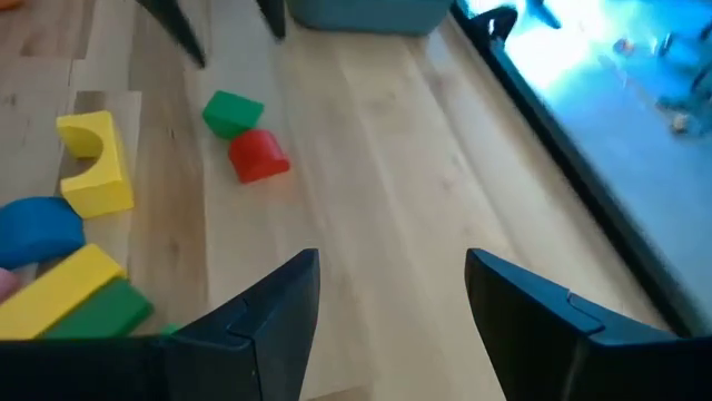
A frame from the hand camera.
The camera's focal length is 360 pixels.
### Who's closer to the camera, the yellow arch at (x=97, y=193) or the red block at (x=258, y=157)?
The yellow arch

